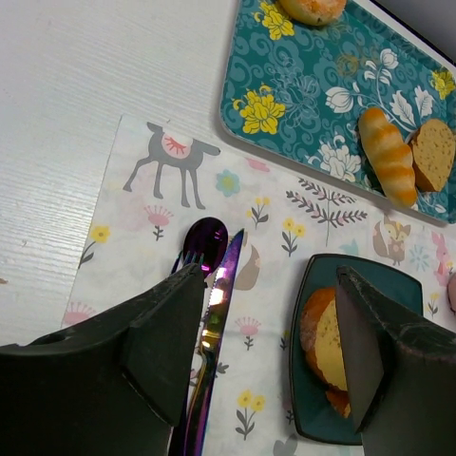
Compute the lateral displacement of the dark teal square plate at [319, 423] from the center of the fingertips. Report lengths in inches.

Should be 1.6 in to the right.

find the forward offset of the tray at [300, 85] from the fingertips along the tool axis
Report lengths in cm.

32.9 cm.

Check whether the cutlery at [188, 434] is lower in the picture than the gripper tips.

Yes.

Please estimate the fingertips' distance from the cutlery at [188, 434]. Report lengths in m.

Looks like 0.222 m.

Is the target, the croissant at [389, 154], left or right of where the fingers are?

From what I can see, right.

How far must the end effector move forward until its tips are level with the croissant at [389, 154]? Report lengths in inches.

Around 10.7 in to go.

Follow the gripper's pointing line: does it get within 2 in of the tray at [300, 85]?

no

